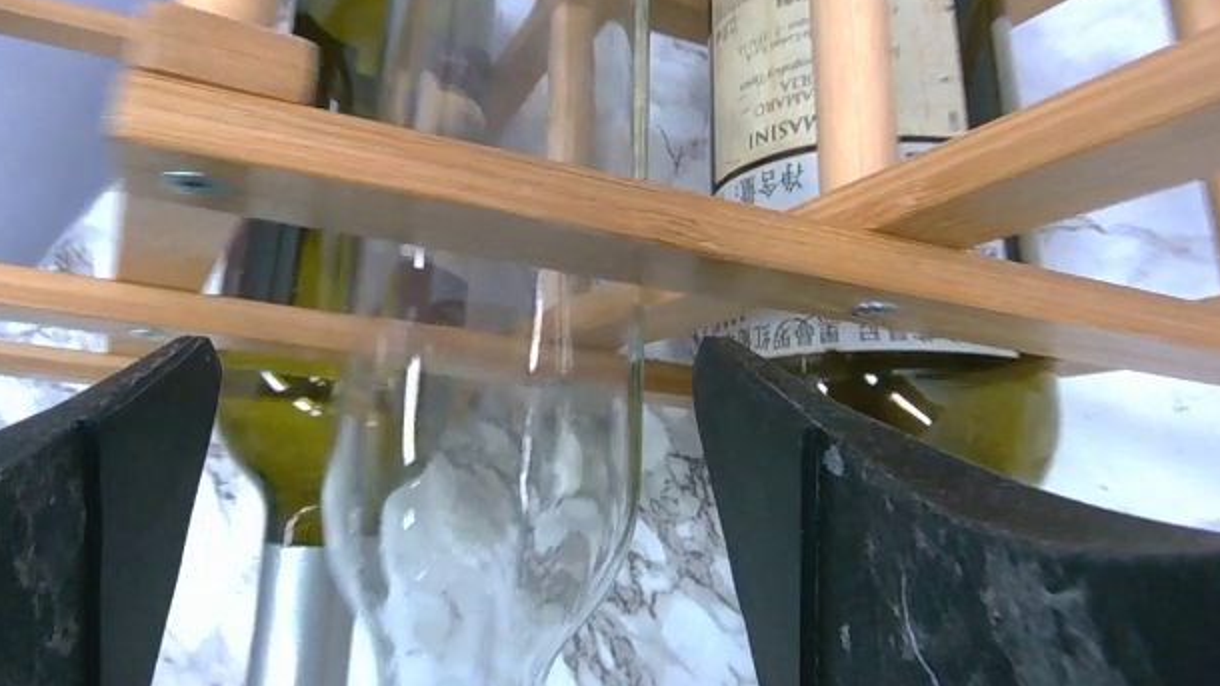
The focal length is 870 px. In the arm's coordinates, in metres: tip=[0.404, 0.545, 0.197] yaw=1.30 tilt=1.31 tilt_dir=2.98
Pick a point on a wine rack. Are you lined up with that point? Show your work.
Wine rack: at (1193, 113)
Going straight down, the gripper lands at: (484, 374)
Gap right in the picture ≈ 0.100 m
Gap up in the picture ≈ 0.008 m
Picture right, in the arm's axes = (cos(yaw), sin(yaw)) = (cos(1.30), sin(1.30)) = (0.267, 0.964)
Picture up, in the arm's axes = (-sin(yaw), cos(yaw)) = (-0.964, 0.267)
Move = gap right * picture right + gap up * picture up = 0.100 * (0.267, 0.964) + 0.008 * (-0.964, 0.267) = (0.019, 0.099) m
Goal = tip + move = (0.404, 0.545) + (0.019, 0.099) = (0.423, 0.644) m
Length of the move = sqrt(0.019^2 + 0.099^2) = 0.101 m
Lined up (within 0.02 m)? 0.101 >= 0.02, so no
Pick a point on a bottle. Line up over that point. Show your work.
Bottle: at (969, 397)
Going straight down, the gripper lands at: (484, 374)
Gap right in the picture ≈ 0.085 m
Gap up in the picture ≈ 0.002 m
Picture right, in the arm's axes = (cos(yaw), sin(yaw)) = (cos(1.30), sin(1.30)) = (0.267, 0.964)
Picture up, in the arm's axes = (-sin(yaw), cos(yaw)) = (-0.964, 0.267)
Move = gap right * picture right + gap up * picture up = 0.085 * (0.267, 0.964) + 0.002 * (-0.964, 0.267) = (0.021, 0.082) m
Goal = tip + move = (0.404, 0.545) + (0.021, 0.082) = (0.425, 0.627) m
Length of the move = sqrt(0.021^2 + 0.082^2) = 0.085 m
Lined up to begin with (within 0.02 m)? 0.085 >= 0.02, so no
